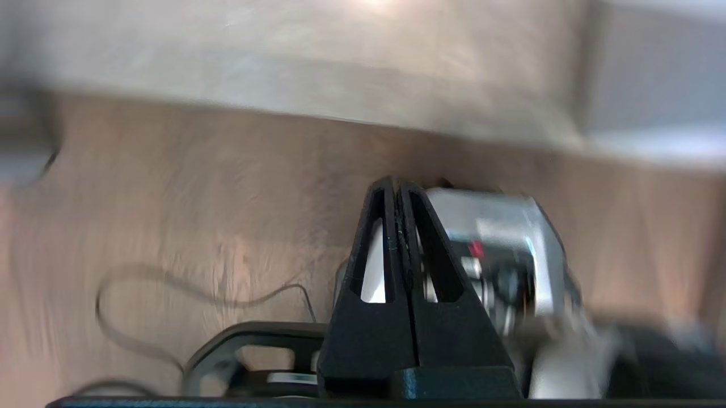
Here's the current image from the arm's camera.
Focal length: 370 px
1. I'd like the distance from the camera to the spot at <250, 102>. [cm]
approx. 96.5 centimeters
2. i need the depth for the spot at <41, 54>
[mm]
approx. 900 millimeters
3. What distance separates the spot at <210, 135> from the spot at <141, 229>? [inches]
approx. 13.2 inches
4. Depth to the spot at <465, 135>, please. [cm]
approx. 103.2 centimeters
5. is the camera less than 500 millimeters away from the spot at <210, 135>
no
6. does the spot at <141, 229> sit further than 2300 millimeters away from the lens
no
